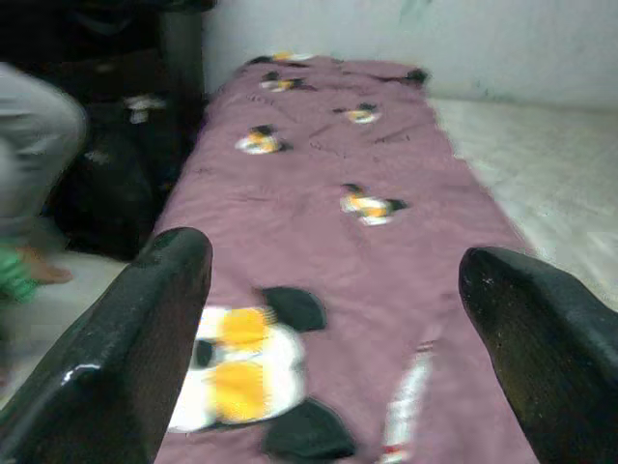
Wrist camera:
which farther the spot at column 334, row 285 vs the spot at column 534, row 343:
The spot at column 334, row 285.
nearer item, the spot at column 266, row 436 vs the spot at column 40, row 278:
The spot at column 266, row 436.
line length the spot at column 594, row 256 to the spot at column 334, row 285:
20 inches.
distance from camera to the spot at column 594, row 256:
28 inches.
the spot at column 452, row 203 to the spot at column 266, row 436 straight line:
22 inches.
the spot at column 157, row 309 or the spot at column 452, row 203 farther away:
The spot at column 452, row 203.
